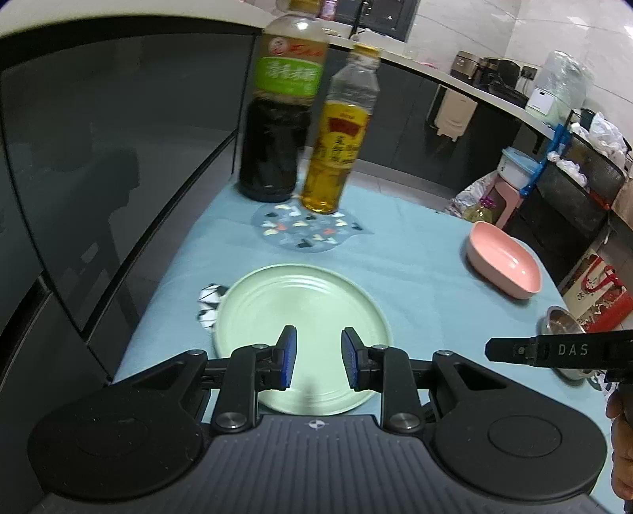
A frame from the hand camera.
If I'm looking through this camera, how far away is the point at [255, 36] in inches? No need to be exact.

25 in.

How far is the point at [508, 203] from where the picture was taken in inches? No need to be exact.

44 in.

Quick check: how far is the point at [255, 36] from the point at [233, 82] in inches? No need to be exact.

7 in.

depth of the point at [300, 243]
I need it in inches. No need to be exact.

13 in.

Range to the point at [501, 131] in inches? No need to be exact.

56 in.

